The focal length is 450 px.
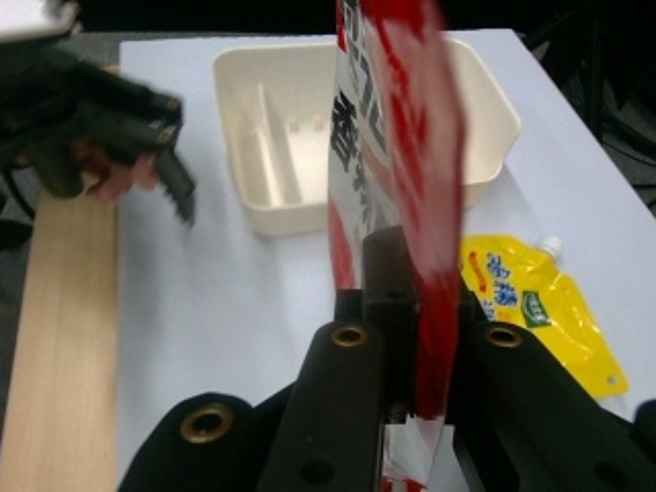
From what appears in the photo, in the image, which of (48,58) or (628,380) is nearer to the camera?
(48,58)

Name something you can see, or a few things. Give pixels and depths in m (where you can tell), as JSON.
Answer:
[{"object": "tray", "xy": [273, 154], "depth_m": 0.426}, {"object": "red packet", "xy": [415, 195]}]

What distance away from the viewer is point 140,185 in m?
0.26

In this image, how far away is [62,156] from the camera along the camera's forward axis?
0.879 feet

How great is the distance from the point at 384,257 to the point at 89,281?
34.7 centimetres

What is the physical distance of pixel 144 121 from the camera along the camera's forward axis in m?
0.26

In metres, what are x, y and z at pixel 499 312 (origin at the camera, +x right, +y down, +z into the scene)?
(0.135, 0.052, 0.342)

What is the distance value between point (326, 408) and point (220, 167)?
1.282 ft

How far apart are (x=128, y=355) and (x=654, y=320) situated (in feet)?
1.39

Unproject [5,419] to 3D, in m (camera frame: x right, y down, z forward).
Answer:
(-0.222, 0.120, 0.320)

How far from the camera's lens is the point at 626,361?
0.34 meters

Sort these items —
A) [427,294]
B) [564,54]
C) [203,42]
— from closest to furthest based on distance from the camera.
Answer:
1. [427,294]
2. [203,42]
3. [564,54]

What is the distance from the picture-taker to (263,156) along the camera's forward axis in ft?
1.40

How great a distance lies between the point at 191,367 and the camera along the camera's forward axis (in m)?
0.32

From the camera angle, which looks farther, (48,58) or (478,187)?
(478,187)

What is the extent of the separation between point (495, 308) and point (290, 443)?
32.1 cm

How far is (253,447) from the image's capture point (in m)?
0.06

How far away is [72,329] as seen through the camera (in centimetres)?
35.0
